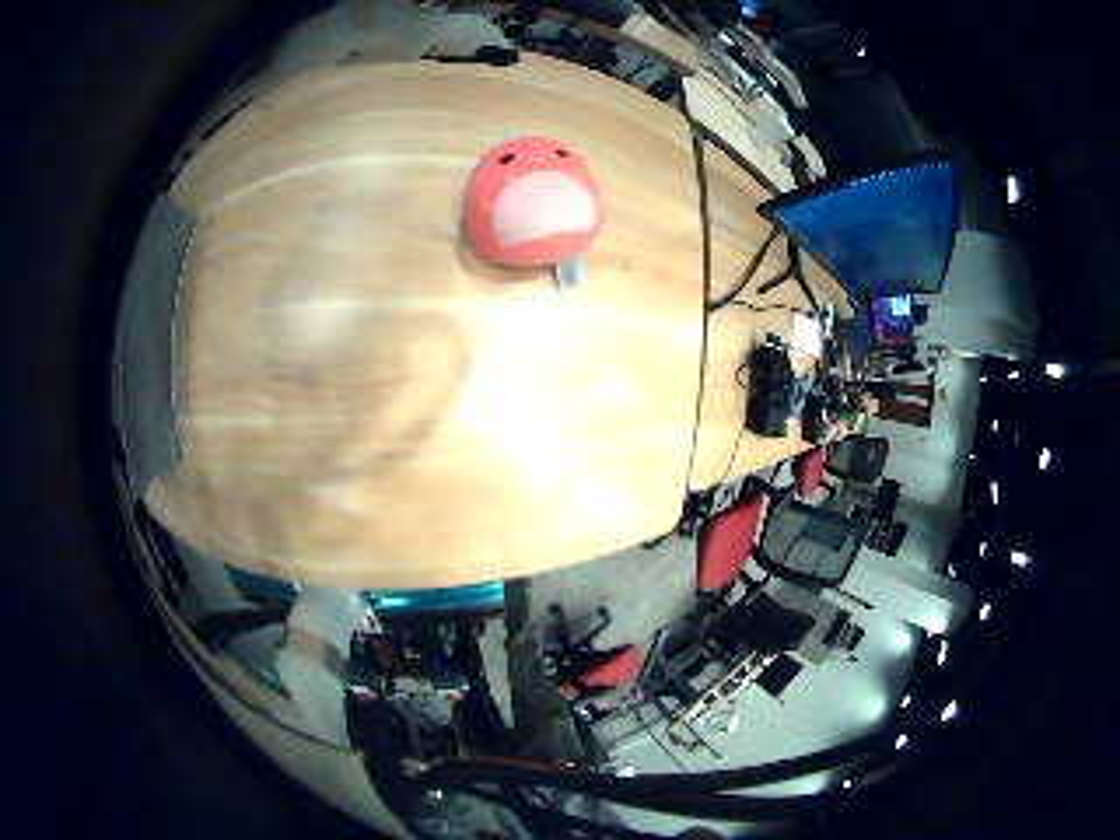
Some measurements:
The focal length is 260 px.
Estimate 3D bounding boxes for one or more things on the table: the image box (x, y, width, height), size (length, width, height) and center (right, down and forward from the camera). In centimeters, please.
red plush toy: [466, 136, 136, 130], [11.0, 10.6, 9.1], [-3.3, -18.0, 18.5] cm

